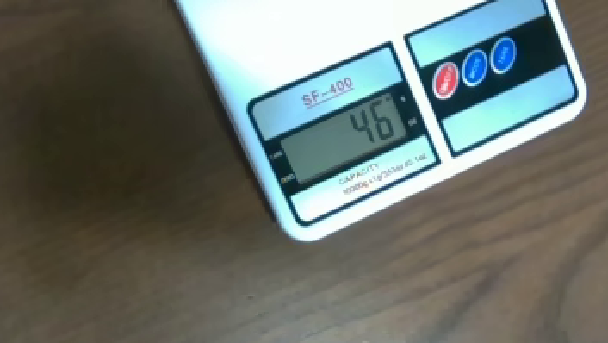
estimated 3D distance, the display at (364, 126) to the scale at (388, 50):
3.3 centimetres
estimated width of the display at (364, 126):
2.0 centimetres
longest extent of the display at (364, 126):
5.0 centimetres
